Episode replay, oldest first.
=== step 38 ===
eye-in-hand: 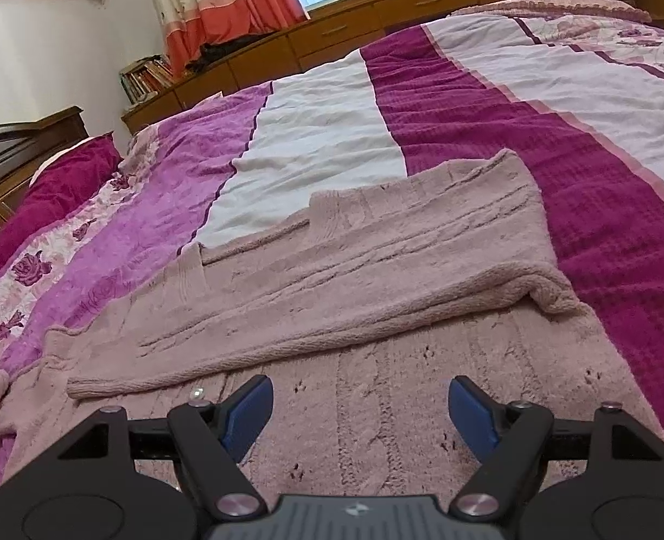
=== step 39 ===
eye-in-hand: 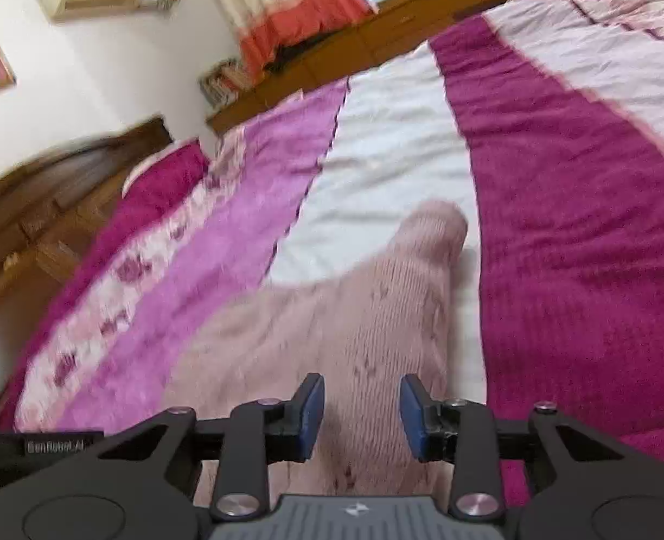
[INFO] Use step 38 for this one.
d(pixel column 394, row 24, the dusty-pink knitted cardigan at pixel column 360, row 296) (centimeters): 232
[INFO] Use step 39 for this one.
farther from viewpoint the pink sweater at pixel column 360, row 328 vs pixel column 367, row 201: pixel column 367, row 201
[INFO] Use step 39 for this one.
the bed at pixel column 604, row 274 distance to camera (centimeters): 21
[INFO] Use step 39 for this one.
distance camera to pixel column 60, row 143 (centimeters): 148
